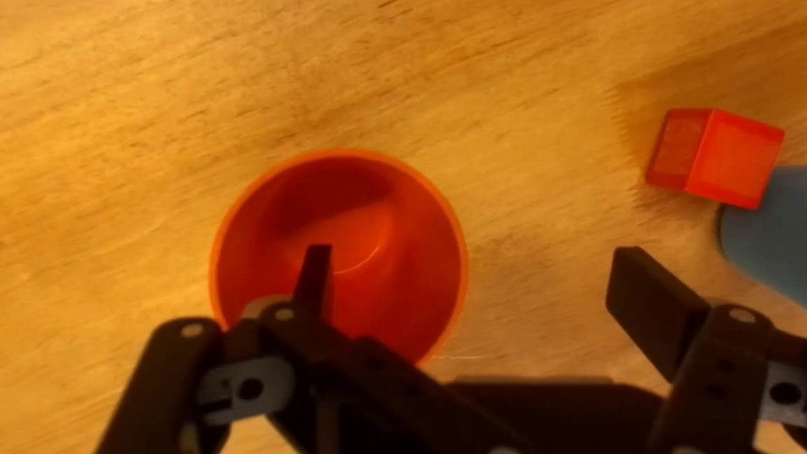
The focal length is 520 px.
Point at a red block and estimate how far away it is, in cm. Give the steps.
Position in the image: (722, 158)
Endpoints: (702, 197), (728, 112)
Apparent size = √((728 - 702)² + (197 - 112)²) = 89 px
Actual size ≈ 3.7 cm
Depth = focal length · actual size / apparent size = 520 · 3.7 / 89 = 21.6 cm
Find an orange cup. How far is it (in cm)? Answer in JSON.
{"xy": [405, 278], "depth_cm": 21.1}
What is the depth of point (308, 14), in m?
0.223
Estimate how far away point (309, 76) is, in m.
0.228
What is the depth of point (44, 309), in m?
0.235
